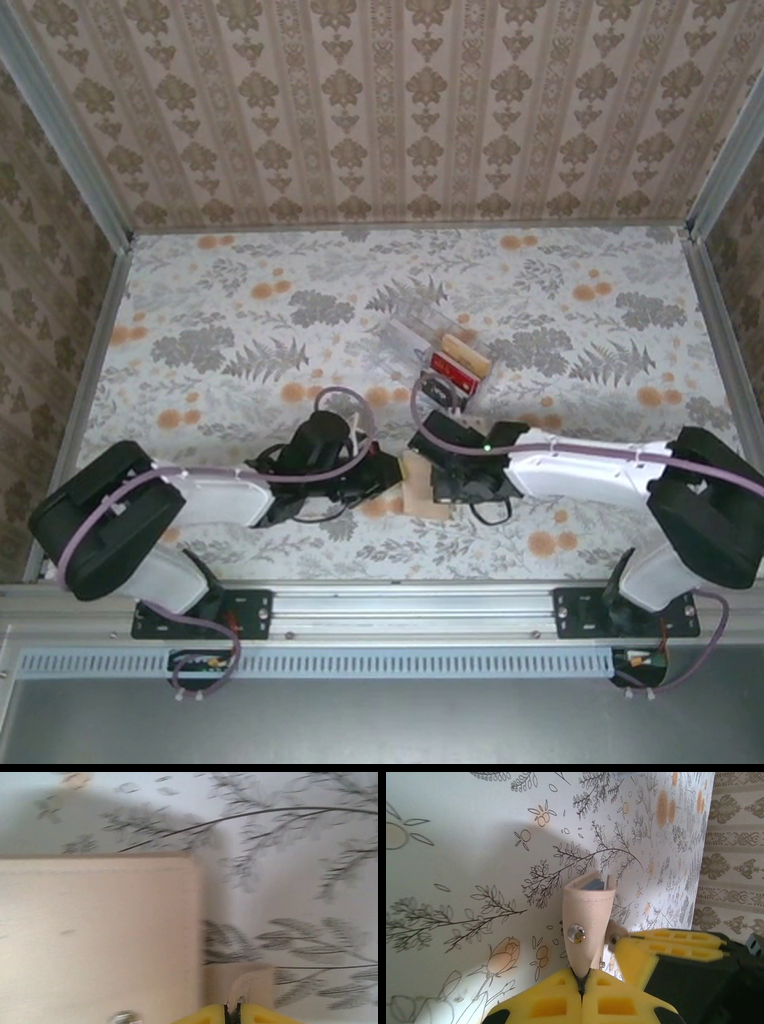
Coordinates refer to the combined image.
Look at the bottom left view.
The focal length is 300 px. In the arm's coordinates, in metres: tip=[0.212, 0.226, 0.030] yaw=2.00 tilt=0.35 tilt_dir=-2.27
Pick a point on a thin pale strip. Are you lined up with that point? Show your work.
Thin pale strip: at (238, 989)
Spot straight below the gripper: (239, 996)
Error right in the image ≈ 0.000 m
Error up in the image ≈ 0.002 m
Image right, in the arm's axes = (cos(yaw), sin(yaw)) = (cos(2.00), sin(2.00)) = (-0.416, 0.909)
Image up, in the arm's axes = (-sin(yaw), cos(yaw)) = (-0.909, -0.416)
Move = error right · image right + error up · image up = 0.000 · (-0.416, 0.909) + 0.002 · (-0.909, -0.416) = (-0.002, -0.001) m
Target = tip + move = (0.212, 0.226) + (-0.002, -0.001) = (0.210, 0.225) m
Length of the move = √((-0.002)² + (-0.001)²) = 0.002 m
Lined up (within 0.02 m)? 0.002 < 0.02, so yes
